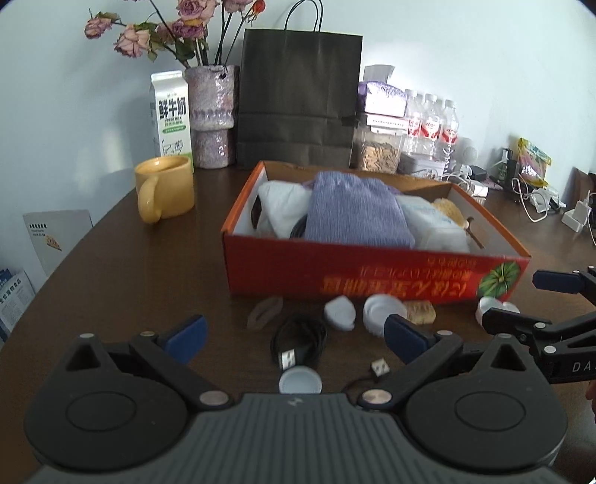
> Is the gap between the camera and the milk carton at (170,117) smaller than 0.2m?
no
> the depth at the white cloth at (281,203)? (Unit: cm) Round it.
29cm
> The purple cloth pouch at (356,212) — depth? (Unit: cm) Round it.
26cm
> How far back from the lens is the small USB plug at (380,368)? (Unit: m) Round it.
0.20m
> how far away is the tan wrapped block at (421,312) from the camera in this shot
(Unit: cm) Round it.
24cm
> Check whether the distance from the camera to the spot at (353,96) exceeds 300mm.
yes
